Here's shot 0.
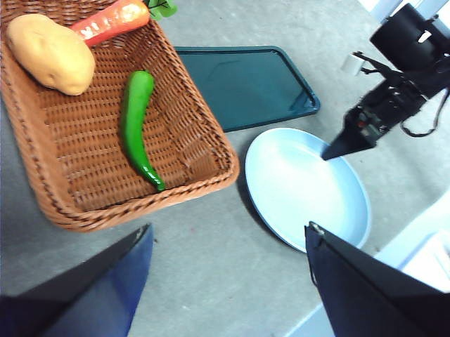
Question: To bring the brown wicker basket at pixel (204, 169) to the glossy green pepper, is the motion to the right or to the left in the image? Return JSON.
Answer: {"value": "left"}

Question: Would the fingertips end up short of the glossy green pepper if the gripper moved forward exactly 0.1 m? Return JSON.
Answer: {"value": true}

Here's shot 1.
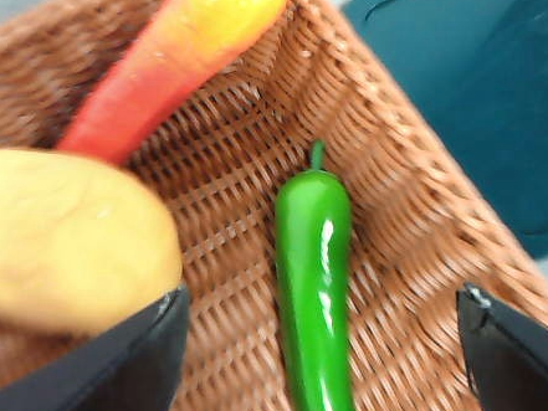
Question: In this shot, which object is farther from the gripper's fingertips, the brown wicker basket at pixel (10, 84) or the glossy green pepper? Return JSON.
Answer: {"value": "brown wicker basket"}

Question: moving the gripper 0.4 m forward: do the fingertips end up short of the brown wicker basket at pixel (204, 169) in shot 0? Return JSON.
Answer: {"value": false}

